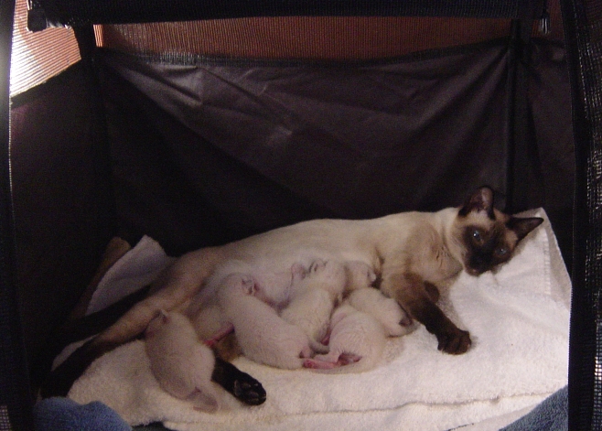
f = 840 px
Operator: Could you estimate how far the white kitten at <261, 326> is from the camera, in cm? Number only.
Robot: 91.9
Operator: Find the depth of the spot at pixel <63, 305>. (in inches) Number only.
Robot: 39.6
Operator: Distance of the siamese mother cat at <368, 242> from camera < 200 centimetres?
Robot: yes
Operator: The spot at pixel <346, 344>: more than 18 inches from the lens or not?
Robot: yes
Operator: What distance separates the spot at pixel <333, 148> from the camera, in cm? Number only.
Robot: 110.4
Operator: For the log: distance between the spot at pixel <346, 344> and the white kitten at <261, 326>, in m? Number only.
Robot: 0.097
